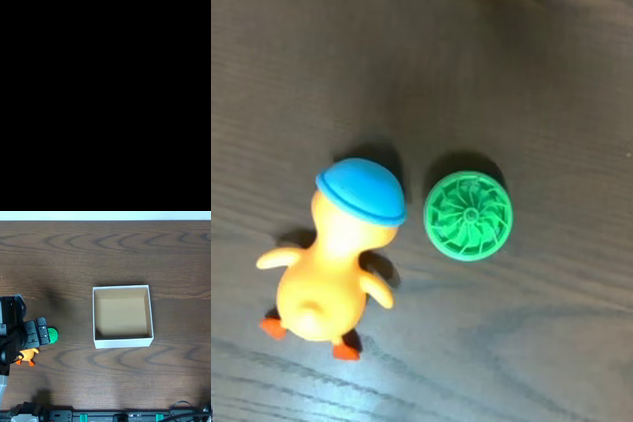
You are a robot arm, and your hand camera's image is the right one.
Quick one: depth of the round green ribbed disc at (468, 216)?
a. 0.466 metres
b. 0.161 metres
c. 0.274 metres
c
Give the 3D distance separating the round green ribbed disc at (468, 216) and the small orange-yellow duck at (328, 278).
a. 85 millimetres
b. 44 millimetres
a
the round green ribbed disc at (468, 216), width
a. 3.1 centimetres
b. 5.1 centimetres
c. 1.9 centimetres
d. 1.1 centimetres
b
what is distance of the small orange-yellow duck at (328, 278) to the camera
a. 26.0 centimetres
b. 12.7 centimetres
a
